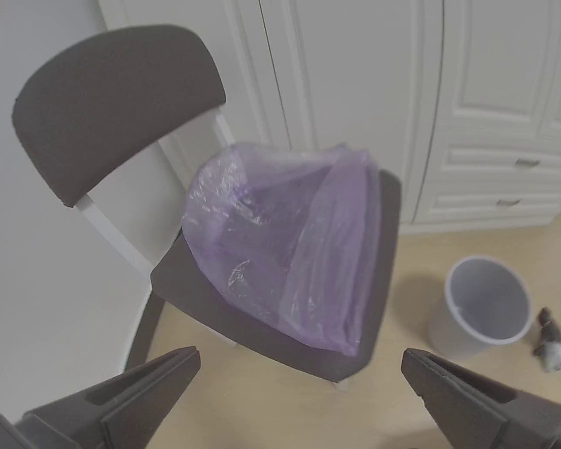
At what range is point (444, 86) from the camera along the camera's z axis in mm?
421

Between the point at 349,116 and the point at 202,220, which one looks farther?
the point at 349,116

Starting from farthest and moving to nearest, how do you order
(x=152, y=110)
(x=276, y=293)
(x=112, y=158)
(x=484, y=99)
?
(x=484, y=99)
(x=152, y=110)
(x=112, y=158)
(x=276, y=293)

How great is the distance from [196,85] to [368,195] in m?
0.386

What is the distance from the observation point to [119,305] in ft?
2.115

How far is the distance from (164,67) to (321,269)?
423 mm

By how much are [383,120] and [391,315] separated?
0.568 meters

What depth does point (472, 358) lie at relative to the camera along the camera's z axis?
0.433 metres

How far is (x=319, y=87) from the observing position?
0.491 m

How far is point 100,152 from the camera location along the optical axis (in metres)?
0.266

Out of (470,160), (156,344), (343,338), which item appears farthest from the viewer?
(156,344)

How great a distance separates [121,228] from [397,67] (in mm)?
951

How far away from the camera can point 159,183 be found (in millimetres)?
888

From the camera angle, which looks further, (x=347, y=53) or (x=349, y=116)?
(x=349, y=116)

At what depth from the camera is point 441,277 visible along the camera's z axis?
25.41 inches

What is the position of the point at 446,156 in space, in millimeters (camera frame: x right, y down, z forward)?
(489, -211, 549)

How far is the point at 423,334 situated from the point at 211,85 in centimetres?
84.6

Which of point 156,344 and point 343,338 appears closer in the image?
point 343,338

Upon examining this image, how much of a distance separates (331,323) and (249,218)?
0.596 ft

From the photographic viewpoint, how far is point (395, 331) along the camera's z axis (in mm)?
570

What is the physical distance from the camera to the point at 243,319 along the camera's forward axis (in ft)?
0.845

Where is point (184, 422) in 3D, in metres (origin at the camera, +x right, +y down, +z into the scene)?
(-0.310, 0.596, 0.508)

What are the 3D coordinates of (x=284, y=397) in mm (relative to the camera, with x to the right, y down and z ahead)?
(3, 480, 518)
